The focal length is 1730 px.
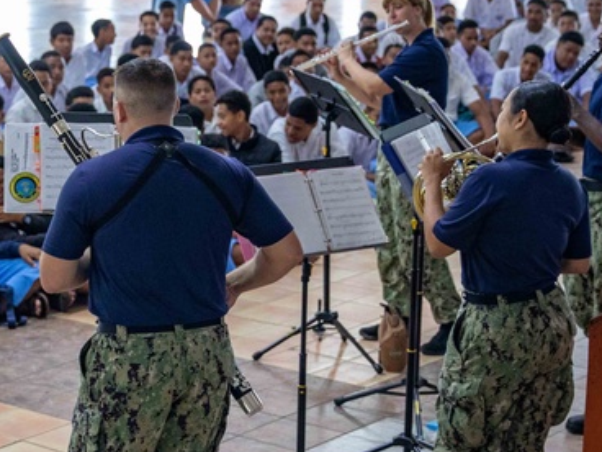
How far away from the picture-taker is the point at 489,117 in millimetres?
12643

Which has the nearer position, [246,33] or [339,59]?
[339,59]

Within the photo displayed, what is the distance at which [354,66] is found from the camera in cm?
726

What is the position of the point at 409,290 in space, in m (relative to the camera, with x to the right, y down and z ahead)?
(0.48, 0.29, 7.71)

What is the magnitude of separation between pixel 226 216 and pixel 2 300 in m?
4.27

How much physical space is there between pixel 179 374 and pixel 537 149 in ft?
4.47

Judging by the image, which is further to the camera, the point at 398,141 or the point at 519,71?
the point at 519,71

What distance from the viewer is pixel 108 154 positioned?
454cm

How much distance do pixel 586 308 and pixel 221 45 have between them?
23.9 ft

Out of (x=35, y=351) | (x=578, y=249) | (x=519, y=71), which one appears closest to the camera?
(x=578, y=249)

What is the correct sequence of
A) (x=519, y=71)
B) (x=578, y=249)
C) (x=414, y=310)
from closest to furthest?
(x=578, y=249)
(x=414, y=310)
(x=519, y=71)

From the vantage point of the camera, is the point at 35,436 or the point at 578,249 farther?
the point at 35,436

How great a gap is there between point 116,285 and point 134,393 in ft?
0.96

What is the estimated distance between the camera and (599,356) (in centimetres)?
547

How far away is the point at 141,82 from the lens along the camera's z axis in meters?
4.57

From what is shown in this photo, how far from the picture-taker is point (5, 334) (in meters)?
8.50

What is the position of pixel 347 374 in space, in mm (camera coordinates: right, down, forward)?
(213, 684, 8021)

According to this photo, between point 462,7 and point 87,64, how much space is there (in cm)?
1089

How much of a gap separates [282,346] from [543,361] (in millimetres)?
3334

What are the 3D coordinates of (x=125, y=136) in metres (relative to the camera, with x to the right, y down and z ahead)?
(-0.48, -0.24, 4.66)

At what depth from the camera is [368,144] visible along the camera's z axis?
11.4m

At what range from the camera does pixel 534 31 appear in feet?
51.7

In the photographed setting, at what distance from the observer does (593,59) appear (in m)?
6.74
